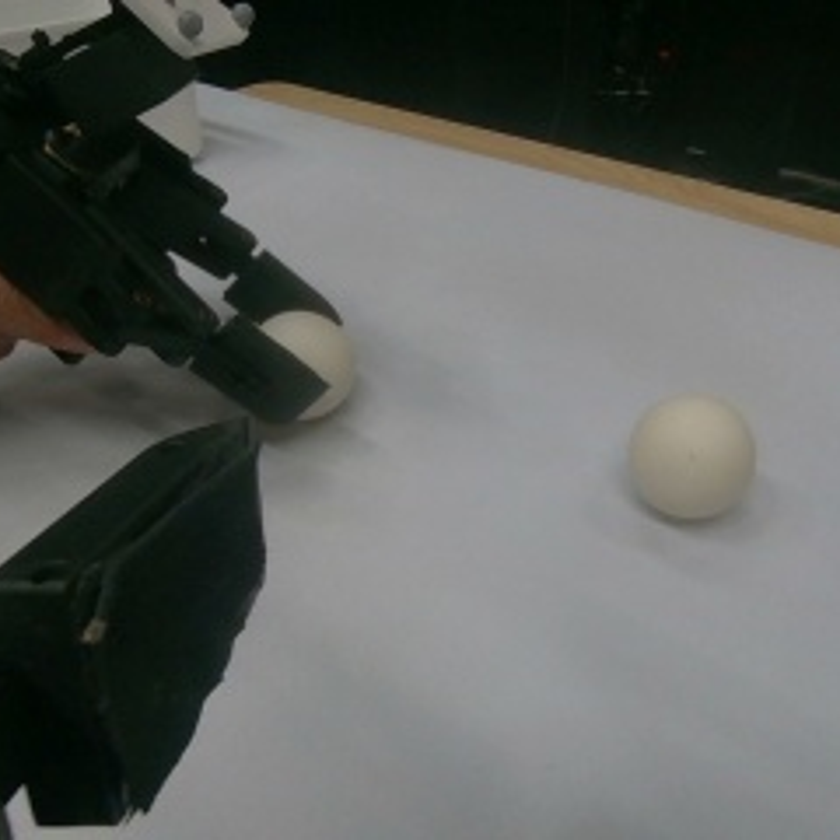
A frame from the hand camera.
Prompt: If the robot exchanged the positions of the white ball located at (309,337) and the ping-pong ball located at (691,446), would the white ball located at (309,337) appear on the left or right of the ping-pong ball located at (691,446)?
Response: right

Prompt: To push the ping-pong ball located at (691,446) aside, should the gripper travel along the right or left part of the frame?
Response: right

